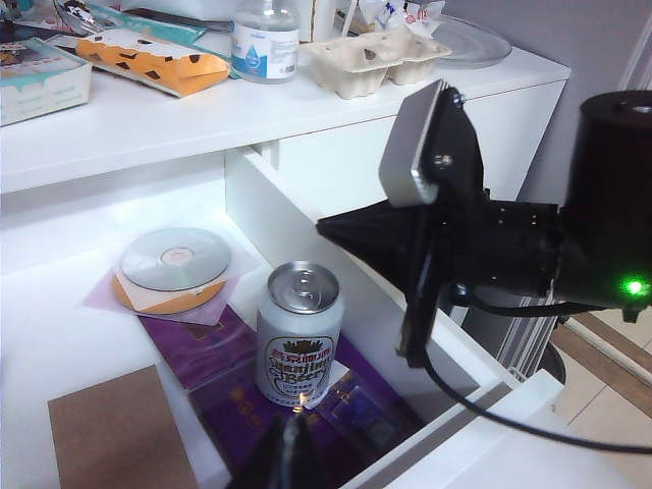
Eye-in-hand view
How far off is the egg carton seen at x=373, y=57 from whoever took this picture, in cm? 61.5 centimetres
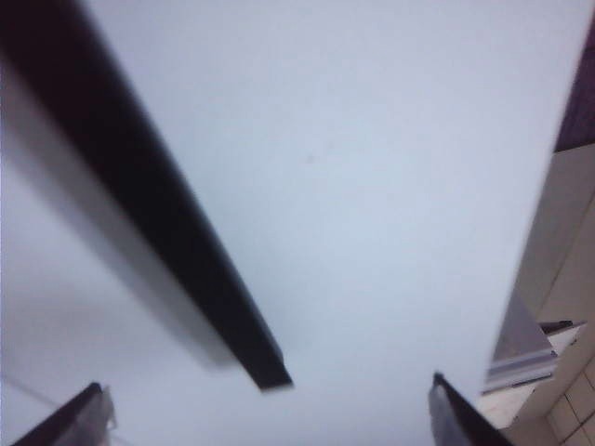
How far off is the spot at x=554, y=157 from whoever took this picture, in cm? 155.2 centimetres
